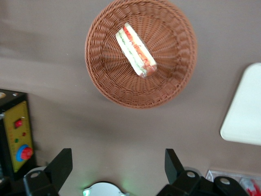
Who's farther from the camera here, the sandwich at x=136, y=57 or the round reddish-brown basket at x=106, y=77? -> The round reddish-brown basket.
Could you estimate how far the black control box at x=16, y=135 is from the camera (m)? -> About 0.506 m from the camera.
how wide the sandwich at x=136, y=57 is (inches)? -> 2.0 in wide.
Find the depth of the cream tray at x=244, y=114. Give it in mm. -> It's roughly 514 mm from the lens.
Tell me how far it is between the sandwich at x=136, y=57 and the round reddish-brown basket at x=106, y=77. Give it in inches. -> 5.7 in
